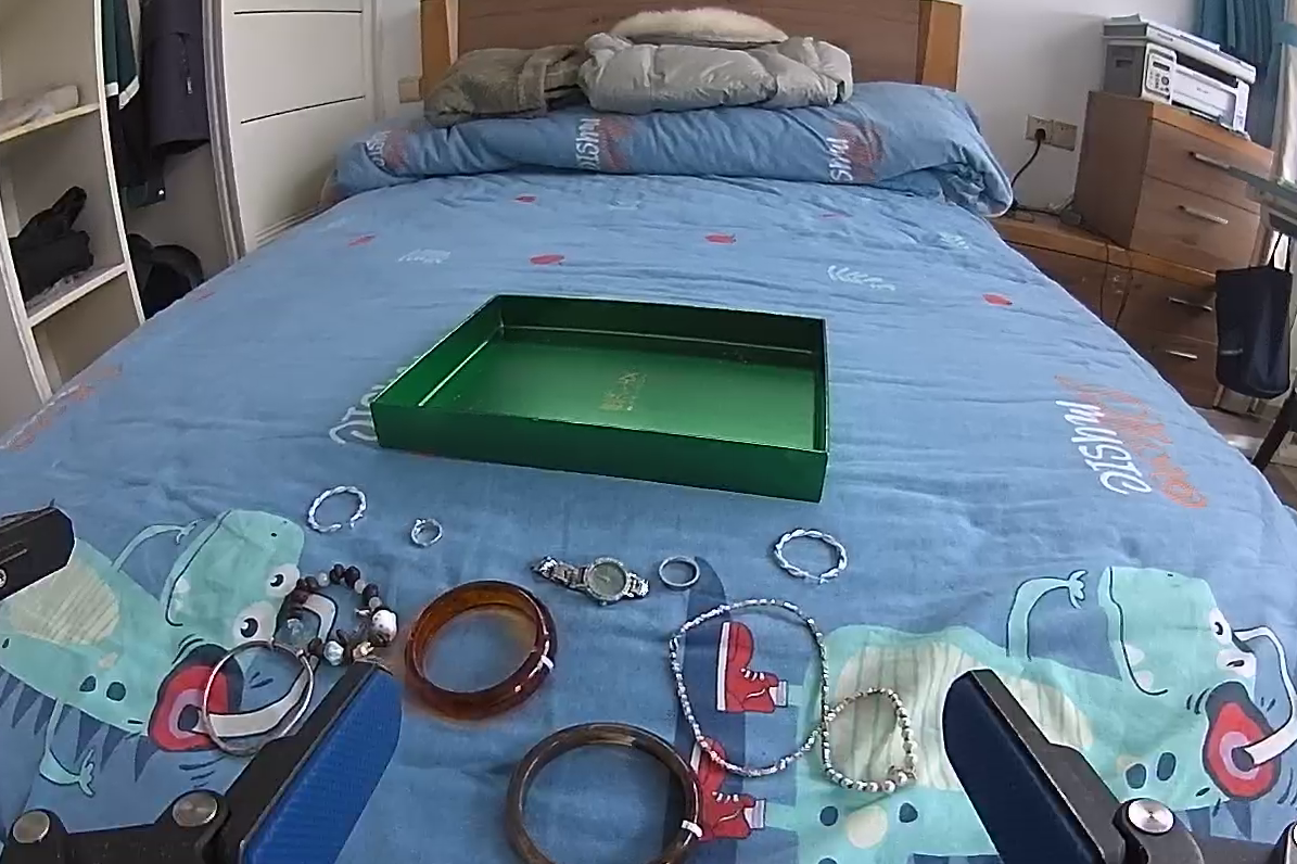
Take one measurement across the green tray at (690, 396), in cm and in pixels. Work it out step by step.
Physical size ≈ 31.0 cm
Edge pixels: (417, 361), (827, 411)
Size in pixels = √((827 − 417)² + (411 − 361)²) = 413 px
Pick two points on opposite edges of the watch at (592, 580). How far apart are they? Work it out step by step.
Physical size ≈ 5.0 cm
Edge pixels: (548, 580), (645, 580)
Size in pixels = 645 − 548 = 97 px
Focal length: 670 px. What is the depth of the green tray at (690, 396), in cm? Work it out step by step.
Distance = focal length × physical size ÷ size in pixels = 670 × 31.0 ÷ 413 = 50.3 cm
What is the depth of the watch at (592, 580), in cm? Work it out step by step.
Distance = focal length × physical size ÷ size in pixels = 670 × 5.0 ÷ 97 = 34.5 cm
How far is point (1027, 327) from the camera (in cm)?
67.8
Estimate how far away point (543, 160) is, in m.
1.346
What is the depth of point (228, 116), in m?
1.169
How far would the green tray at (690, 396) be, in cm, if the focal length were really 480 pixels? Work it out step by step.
Distance = focal length × physical size ÷ size in pixels = 480 × 31.0 ÷ 413 = 36.0 cm
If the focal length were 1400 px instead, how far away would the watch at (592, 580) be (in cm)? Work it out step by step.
Distance = focal length × physical size ÷ size in pixels = 1400 × 5.0 ÷ 97 = 72.2 cm
